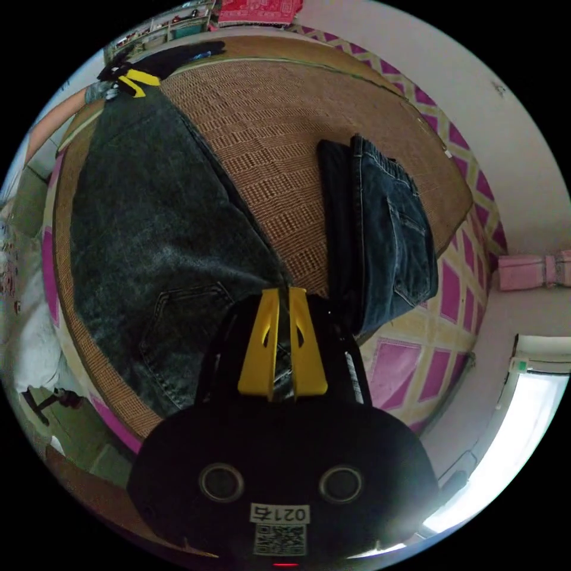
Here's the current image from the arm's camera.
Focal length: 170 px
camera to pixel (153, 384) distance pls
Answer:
around 18.9 cm
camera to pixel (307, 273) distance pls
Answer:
around 27.7 cm
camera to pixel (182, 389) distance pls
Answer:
around 20.6 cm
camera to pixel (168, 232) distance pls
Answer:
around 21.1 cm
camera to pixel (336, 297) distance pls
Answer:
around 27.4 cm
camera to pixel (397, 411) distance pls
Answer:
around 36.5 cm
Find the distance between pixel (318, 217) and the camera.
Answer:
around 28.6 cm
